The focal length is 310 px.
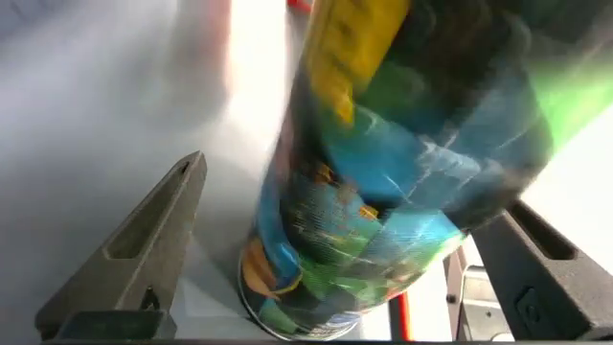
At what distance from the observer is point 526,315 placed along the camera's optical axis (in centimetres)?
8.2

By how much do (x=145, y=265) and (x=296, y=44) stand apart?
32.9cm

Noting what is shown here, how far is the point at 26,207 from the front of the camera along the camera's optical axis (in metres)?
0.182

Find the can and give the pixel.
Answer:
(383,182)

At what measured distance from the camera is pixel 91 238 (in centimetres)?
18.2

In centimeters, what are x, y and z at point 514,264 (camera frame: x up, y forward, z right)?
(-2.4, 8.6, 5.8)

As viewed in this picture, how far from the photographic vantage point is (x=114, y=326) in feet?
0.201

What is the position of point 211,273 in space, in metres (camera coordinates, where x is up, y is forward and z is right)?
(-0.056, 0.181, -0.055)

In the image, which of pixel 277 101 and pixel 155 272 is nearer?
pixel 155 272

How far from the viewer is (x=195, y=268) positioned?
181 millimetres

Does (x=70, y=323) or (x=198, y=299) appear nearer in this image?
(x=70, y=323)

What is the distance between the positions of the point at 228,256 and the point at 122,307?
0.408 feet

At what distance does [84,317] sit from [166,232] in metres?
0.030

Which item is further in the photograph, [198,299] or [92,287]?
[198,299]

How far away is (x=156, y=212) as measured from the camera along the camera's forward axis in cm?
9.3

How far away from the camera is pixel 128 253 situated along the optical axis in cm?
8.1

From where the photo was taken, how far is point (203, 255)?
0.186m

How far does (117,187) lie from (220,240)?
0.075 meters
